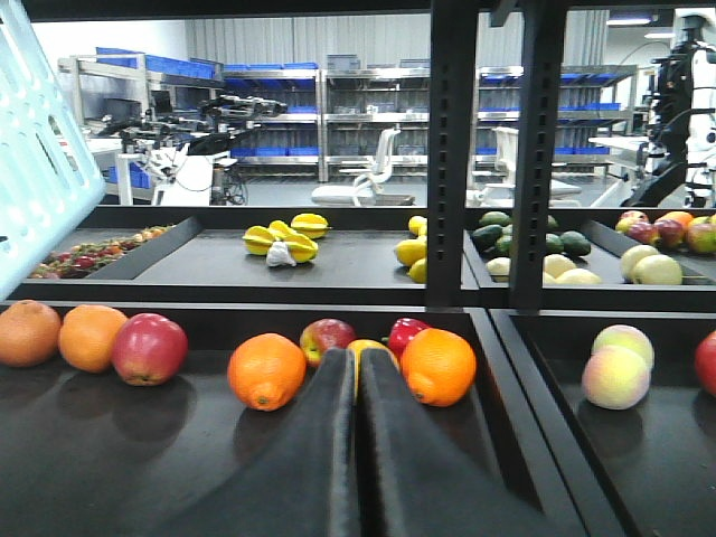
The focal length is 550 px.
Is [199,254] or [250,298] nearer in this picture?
[250,298]

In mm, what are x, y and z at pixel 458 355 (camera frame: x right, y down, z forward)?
(125, 125, 668)

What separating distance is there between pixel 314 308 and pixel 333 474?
30.07 inches

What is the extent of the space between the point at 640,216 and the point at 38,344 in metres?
1.353

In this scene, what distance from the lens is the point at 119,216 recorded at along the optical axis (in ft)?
5.356

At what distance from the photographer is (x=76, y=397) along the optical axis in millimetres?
717

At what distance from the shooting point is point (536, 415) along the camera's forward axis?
550mm

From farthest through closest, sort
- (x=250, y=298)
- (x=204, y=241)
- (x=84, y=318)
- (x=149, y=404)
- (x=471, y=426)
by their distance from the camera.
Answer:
(x=204, y=241), (x=250, y=298), (x=84, y=318), (x=149, y=404), (x=471, y=426)

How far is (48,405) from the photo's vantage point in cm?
69.9

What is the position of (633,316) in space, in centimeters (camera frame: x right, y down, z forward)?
(39.5, 9.2, 79.0)

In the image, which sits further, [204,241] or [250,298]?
[204,241]

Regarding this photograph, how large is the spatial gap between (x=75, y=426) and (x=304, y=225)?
889 mm

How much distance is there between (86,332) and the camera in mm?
751

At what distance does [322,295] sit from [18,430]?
453 mm

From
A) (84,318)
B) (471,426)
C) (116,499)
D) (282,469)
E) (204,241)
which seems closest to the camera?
(282,469)

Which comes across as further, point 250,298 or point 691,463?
point 250,298

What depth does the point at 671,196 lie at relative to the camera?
2.363 m

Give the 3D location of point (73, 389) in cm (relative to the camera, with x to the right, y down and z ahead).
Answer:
(-36.8, 18.2, 73.6)

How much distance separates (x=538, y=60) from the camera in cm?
73.7

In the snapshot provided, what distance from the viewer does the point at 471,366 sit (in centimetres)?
67.2

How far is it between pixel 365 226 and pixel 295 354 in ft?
3.059

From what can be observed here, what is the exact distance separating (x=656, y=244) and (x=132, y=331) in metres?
1.171

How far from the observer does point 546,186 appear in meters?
0.778
